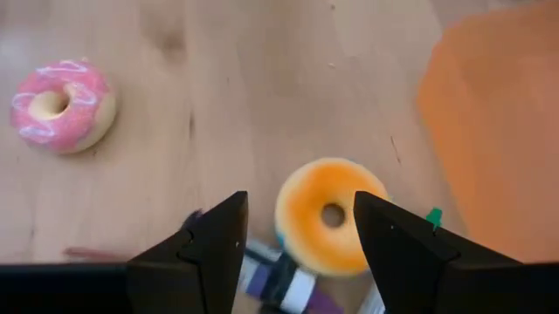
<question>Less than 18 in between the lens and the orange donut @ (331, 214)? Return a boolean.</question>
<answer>true</answer>
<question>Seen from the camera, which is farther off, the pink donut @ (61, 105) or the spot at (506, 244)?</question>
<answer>pink donut @ (61, 105)</answer>
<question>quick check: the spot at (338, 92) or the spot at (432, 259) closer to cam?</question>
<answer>spot at (432, 259)</answer>
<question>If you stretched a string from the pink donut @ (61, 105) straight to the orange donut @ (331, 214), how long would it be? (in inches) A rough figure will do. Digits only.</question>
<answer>9</answer>
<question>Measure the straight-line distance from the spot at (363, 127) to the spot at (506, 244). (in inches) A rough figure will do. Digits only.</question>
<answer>5</answer>
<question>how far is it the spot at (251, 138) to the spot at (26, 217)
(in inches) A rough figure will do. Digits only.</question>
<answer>8</answer>
